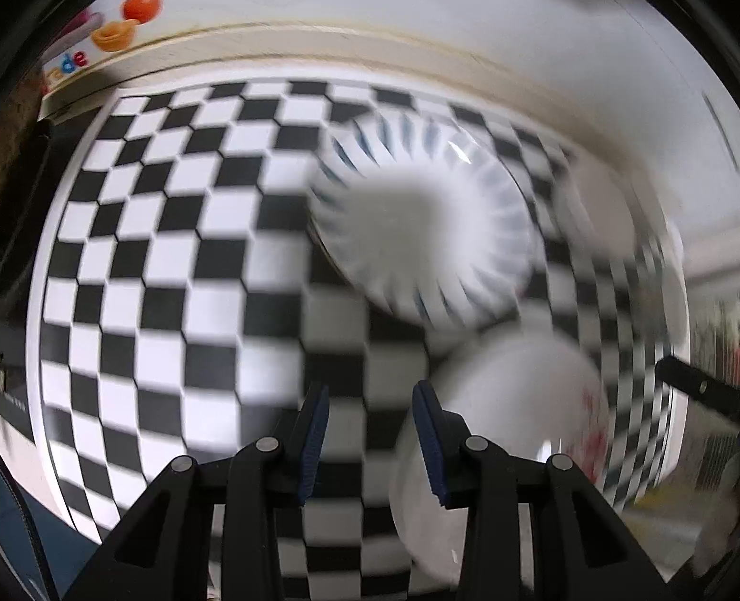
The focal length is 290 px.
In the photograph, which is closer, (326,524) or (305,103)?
(326,524)

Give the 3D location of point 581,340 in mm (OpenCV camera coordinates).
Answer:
(221, 40, 244)

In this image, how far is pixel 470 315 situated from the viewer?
21.3cm

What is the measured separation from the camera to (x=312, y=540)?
0.536 ft

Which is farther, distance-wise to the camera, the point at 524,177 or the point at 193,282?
the point at 524,177

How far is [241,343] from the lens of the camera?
0.598ft

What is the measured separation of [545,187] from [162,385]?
0.409 metres

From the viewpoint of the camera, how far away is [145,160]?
0.187 m

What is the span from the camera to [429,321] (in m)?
0.209

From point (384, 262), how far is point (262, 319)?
9.5 cm

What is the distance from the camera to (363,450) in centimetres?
18.5

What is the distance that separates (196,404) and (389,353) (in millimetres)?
144

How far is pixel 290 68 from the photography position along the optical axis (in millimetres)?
233

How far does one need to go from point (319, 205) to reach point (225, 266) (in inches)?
3.22

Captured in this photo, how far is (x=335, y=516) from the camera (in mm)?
171

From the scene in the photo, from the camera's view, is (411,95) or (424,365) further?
(411,95)

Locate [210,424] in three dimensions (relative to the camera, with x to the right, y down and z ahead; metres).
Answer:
(-0.112, 0.086, 0.169)

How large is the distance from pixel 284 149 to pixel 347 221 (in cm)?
8.8

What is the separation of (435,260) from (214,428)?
0.207 metres

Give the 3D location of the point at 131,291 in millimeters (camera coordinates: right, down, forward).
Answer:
(-185, -9, 170)

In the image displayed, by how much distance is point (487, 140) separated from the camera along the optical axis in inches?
10.32
